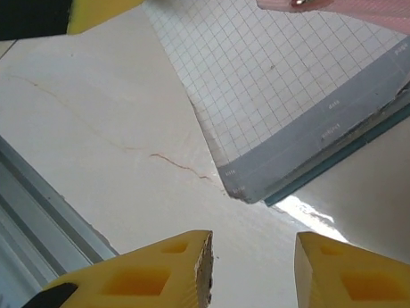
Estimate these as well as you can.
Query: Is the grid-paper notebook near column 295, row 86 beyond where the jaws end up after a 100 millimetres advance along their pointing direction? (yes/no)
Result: No.
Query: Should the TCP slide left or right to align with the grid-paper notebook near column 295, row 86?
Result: The lateral correction needed for the grid-paper notebook near column 295, row 86 is to the right.
